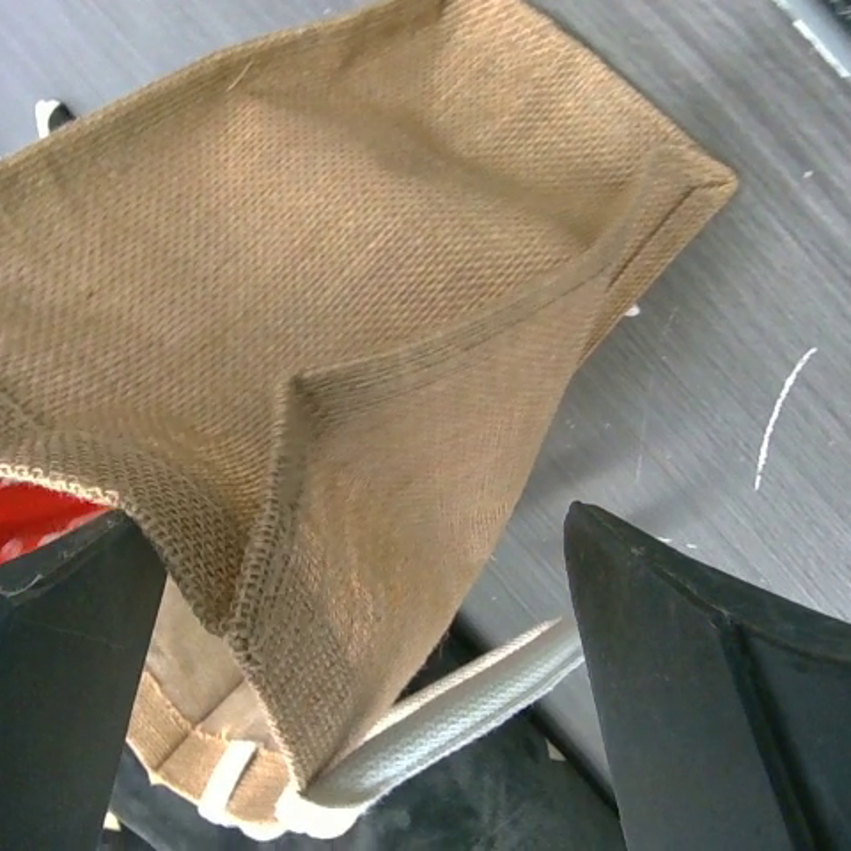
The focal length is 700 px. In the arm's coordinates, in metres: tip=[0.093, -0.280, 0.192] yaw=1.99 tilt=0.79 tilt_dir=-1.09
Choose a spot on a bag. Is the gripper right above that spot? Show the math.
Bag: at (277, 311)
Going straight down, the gripper lands at: (760, 176)
Gap right in the picture ≈ -0.072 m
Gap up in the picture ≈ -0.015 m
Picture right, in the arm's axes = (cos(yaw), sin(yaw)) = (cos(1.99), sin(1.99)) = (-0.407, 0.913)
Picture up, in the arm's axes = (-sin(yaw), cos(yaw)) = (-0.913, -0.407)
Move = gap right × picture right + gap up × picture up = -0.072 × (-0.407, 0.913) + (-0.015) × (-0.913, -0.407) = (0.043, -0.060) m
New position = tip + move = (0.093, -0.280) + (0.043, -0.060) = (0.136, -0.340) m
Distance to move = √(0.043² + (-0.060)²) = 0.074 m
Lined up (within 0.02 m)? 0.074 ≥ 0.02, so no
